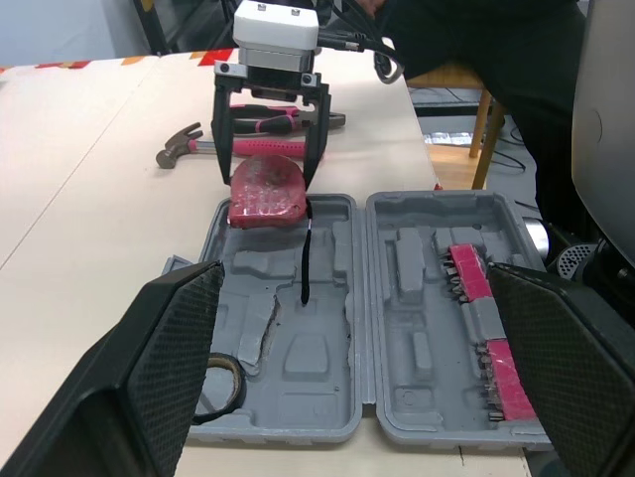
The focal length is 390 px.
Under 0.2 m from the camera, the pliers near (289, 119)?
no
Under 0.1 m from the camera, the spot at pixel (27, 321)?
no
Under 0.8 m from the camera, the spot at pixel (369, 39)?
yes
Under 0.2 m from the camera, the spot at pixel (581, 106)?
no
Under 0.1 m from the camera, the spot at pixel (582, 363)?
yes
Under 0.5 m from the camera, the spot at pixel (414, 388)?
yes
